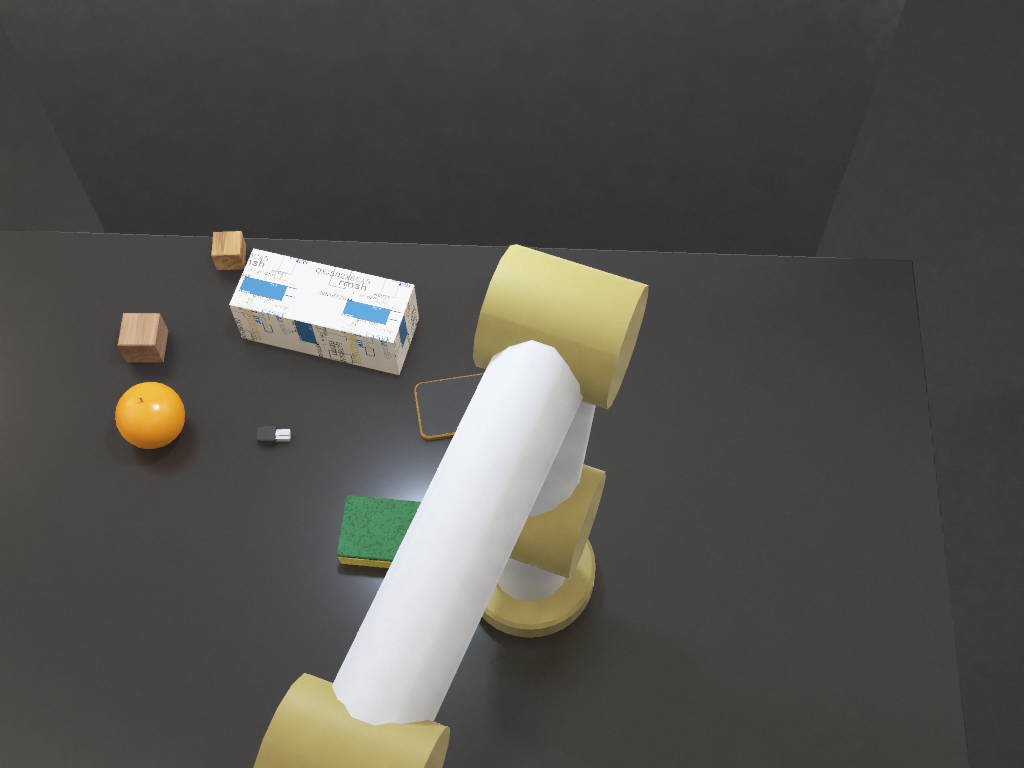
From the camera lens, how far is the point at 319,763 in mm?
895

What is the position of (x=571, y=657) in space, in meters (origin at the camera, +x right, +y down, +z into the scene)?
(0.060, 0.277, 1.332)

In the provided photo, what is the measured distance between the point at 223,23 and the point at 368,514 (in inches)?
29.98

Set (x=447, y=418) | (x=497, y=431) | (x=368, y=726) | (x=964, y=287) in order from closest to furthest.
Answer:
(x=368, y=726) → (x=497, y=431) → (x=447, y=418) → (x=964, y=287)

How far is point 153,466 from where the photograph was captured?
4.706 feet

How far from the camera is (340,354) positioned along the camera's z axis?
4.846 ft

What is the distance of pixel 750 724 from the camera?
129.9 cm

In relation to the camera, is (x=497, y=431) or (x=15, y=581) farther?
(x=15, y=581)

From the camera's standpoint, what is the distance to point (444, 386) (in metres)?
1.468

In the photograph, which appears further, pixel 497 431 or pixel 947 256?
pixel 947 256

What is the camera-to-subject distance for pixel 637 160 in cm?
197.7

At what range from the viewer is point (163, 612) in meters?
1.358

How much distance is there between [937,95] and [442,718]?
81.58 inches

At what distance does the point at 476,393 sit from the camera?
1.007 meters

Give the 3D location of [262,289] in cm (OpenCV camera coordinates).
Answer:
(-27.5, -10.4, 145.0)

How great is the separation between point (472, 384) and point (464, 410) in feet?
0.110

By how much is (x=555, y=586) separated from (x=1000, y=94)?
2021 millimetres
